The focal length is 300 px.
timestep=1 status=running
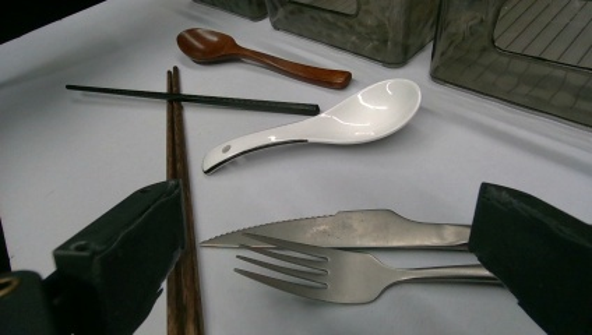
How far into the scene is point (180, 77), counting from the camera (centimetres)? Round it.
Roughly 27 centimetres
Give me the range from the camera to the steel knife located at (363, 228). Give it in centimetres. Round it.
Roughly 14 centimetres
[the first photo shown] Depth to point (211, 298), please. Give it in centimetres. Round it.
Roughly 14 centimetres
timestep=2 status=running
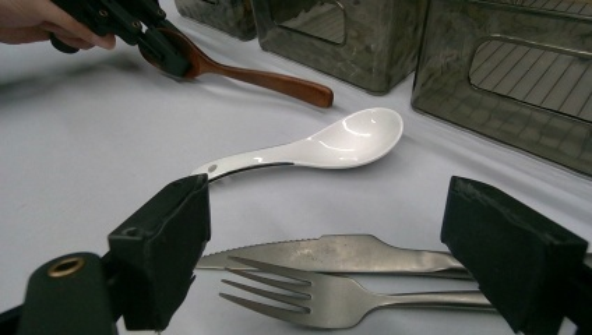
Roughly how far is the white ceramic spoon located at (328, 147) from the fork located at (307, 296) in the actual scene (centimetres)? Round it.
Roughly 9 centimetres
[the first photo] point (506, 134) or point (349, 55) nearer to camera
Point (506, 134)
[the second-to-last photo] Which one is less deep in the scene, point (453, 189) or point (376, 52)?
Point (453, 189)
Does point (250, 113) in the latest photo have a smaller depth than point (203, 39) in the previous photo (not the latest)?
Yes
